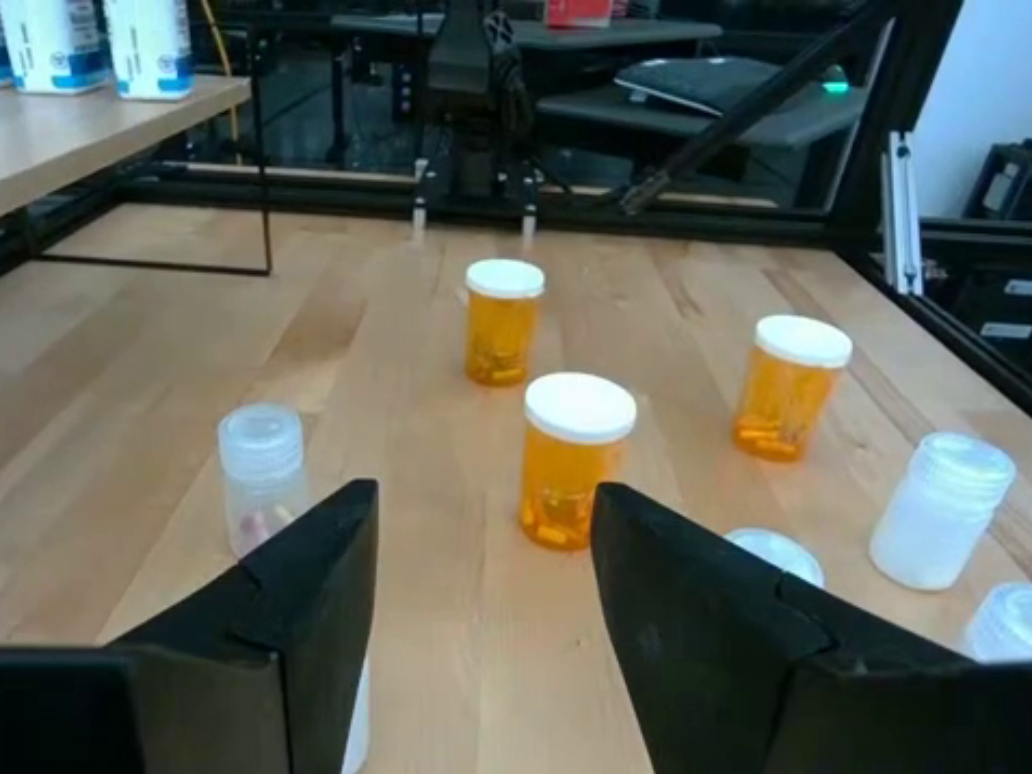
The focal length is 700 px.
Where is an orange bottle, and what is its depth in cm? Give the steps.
Pixel: (801, 353)
Edges: (775, 458), (808, 319)
Size in pixels = sqrt((808 - 775)^2 + (458 - 319)^2) = 143 px
Real size: about 7.4 cm
Depth = focal length * real size / size in pixels = 700 * 7.4 / 143 = 36.2 cm
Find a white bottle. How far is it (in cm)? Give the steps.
Pixel: (152, 39)
Edges: (111, 49), (189, 49)
Size in pixels = 189 - 111 = 78 px
Real size: about 4.2 cm
Depth = focal length * real size / size in pixels = 700 * 4.2 / 78 = 37.7 cm
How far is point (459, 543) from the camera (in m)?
0.310
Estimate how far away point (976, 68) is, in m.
2.939
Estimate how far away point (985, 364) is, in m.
0.482
